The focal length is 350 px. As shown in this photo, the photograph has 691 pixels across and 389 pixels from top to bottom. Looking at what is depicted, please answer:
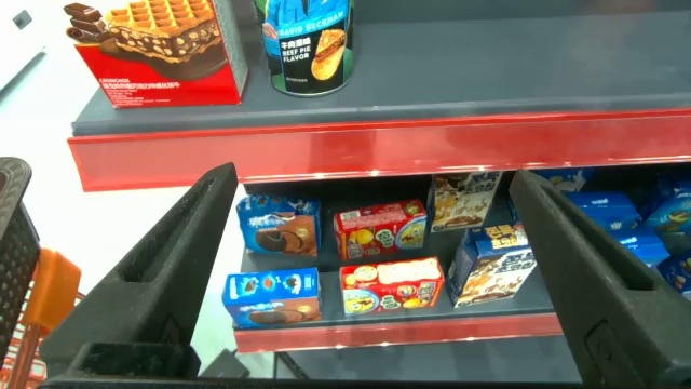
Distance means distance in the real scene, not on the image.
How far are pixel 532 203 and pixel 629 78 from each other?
0.800 ft

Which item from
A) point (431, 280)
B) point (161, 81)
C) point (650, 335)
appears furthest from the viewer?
point (431, 280)

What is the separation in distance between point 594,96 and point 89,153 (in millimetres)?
364

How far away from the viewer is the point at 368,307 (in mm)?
532

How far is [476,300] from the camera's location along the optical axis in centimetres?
54.9

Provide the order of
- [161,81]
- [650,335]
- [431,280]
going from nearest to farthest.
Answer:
1. [650,335]
2. [161,81]
3. [431,280]

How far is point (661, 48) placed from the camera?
30.6cm

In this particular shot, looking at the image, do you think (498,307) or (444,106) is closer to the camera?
(444,106)

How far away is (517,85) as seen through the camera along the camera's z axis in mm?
266

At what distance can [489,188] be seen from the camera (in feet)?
1.88

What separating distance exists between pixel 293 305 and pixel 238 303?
7.5 cm

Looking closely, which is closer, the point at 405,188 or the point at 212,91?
the point at 212,91

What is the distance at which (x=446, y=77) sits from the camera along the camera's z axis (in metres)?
0.27

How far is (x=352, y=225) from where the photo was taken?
1.848 feet

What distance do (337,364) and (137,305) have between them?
2.686ft

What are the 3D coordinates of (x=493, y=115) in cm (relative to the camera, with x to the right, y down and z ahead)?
(10.8, -6.1, 25.4)

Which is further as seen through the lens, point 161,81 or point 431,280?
point 431,280

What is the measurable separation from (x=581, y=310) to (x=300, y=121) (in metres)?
0.21

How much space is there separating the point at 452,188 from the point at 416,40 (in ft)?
0.95

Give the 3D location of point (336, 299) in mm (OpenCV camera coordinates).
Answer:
(-12, 156, 559)

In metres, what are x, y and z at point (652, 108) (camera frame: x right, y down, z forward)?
(0.223, -0.067, 0.254)

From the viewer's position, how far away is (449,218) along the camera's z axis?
0.61 meters

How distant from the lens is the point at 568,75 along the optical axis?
0.28m
